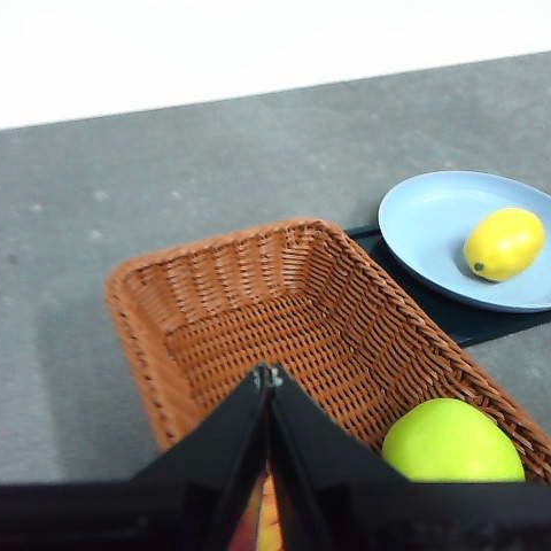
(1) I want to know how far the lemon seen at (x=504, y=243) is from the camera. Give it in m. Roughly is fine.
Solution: About 0.44m
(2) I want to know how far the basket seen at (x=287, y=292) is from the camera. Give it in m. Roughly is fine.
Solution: About 0.44m
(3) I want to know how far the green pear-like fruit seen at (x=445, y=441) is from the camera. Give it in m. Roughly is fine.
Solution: About 0.26m
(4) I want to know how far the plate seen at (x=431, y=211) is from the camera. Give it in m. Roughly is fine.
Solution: About 0.55m
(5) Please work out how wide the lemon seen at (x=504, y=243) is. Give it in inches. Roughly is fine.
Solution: About 3in
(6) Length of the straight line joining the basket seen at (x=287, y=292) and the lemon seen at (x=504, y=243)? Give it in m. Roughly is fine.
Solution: About 0.19m
